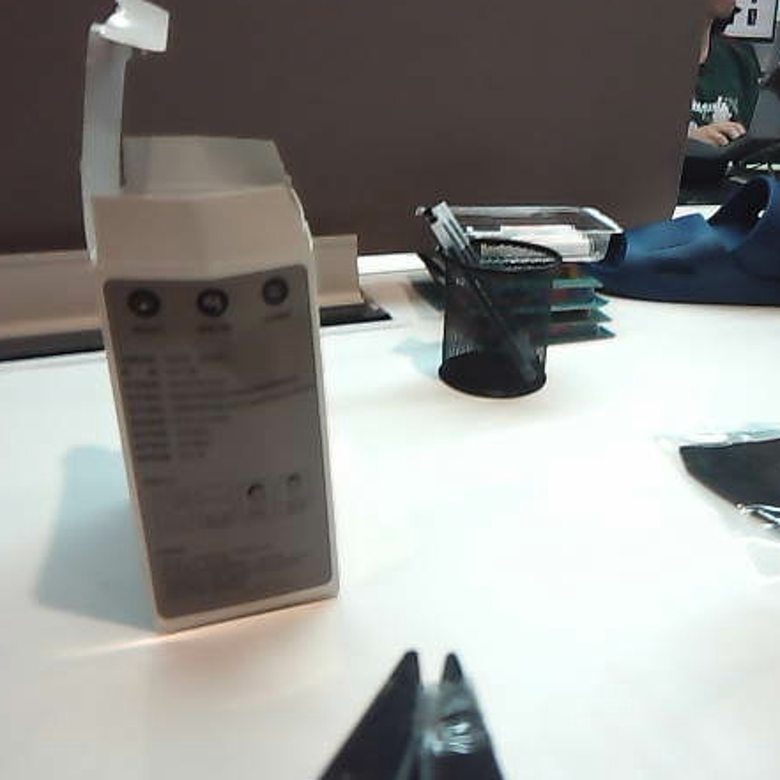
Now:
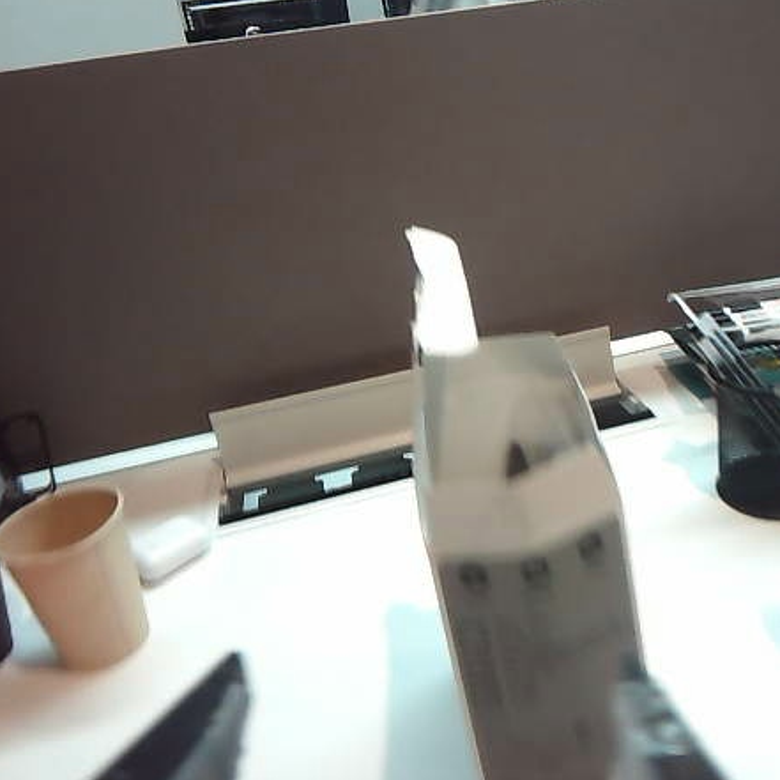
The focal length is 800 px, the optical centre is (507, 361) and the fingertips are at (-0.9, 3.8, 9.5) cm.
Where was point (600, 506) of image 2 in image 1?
[288, 252]
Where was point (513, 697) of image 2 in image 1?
[183, 449]
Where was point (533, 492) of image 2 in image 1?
[212, 210]
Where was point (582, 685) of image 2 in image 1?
[259, 441]
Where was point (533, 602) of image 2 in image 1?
[208, 339]
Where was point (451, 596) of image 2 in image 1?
[118, 326]
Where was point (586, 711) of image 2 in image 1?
[262, 471]
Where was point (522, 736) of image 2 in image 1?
[191, 495]
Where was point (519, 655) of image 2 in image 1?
[191, 401]
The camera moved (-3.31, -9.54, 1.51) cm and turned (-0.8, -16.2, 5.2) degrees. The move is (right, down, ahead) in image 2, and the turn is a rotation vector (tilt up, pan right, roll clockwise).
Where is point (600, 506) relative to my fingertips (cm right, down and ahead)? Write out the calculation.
Same point in image 1: (288, 252)
Lens distortion: small
Without the rotation = (288, 252) rotated by (0.8, 16.2, -5.2) degrees = (510, 254)
Shift in y = 254 - 506 = -252 px
Pixels from centre = 254 - 361 = -107 px
Depth = (focal length * move down - pixels from centre * move ahead) / shift = (800 * (-9.54) - (-107) * 1.51) / (-252) = (-7632 - (-161.57)) / (-252) = -7470.43 / (-252) = 29.6 cm
Right of the camera = (x - centre x) * depth / focal length = (600 - 507) * 29.6 / 800 = 3.4 cm
Down from the camera = (y - centre y) * depth / focal length = (506 - 361) * 29.6 / 800 = 5.4 cm
Offset = (right, down, depth) - fingertips = (3.4, 5.4, 29.6) - (-0.9, 3.8, 9.5) = (4.3, 1.6, 20.1) cm
Between the fingers? no
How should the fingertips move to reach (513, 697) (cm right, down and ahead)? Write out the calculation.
Same point in image 1: (183, 449)
Lens distortion: small
Without the rotation = (183, 449) rotated by (0.8, 16.2, -5.2) degrees = (433, 449)
Shift in y = 449 - 697 = -248 px
Pixels from centre = 449 - 361 = 88 px
Depth = (focal length * move down - pixels from centre * move ahead) / shift = (800 * (-9.54) - 88 * 1.51) / (-248) = (-7632 - 132.88) / (-248) = -7764.88 / (-248) = 31.3 cm
Right of the camera = (x - centre x) * depth / focal length = (513 - 507) * 31.3 / 800 = 0.2 cm
Down from the camera = (y - centre y) * depth / focal length = (697 - 361) * 31.3 / 800 = 13.1 cm
Offset = (right, down, depth) - fingertips = (0.2, 13.1, 31.3) - (-0.9, 3.8, 9.5) = (1.1, 9.3, 21.8) cm
Between the fingers? no
